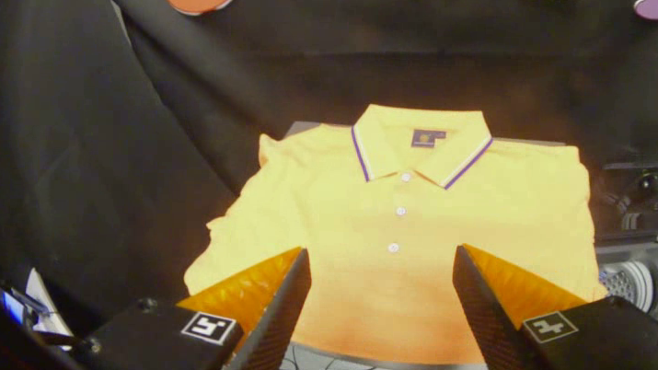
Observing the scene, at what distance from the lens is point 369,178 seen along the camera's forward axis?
30.9cm

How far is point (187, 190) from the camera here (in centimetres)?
96.7

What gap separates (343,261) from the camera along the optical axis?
261mm

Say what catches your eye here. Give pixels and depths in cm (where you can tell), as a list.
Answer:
- flat yellow polo shirt (396, 233): 26.3 cm
- washing machine (644, 270)
- table (332, 347): 21.3 cm

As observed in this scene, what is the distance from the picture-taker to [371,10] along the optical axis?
50.9 cm

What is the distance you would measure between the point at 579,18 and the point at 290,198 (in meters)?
0.683

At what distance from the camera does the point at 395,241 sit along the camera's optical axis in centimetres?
25.9

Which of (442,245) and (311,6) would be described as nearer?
(442,245)

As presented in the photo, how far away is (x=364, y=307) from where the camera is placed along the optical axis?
229 millimetres

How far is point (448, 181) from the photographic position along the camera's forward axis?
276 millimetres

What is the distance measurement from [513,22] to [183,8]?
0.833 meters

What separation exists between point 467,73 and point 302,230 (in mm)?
562

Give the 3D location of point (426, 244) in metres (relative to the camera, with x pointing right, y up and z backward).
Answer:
(0.083, -0.063, -0.249)

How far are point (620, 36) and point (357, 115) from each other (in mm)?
762

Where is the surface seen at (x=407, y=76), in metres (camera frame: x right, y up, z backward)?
(0.181, 0.292, -0.640)

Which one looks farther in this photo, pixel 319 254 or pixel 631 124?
pixel 631 124

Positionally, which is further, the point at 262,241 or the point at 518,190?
the point at 262,241

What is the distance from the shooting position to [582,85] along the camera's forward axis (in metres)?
0.499
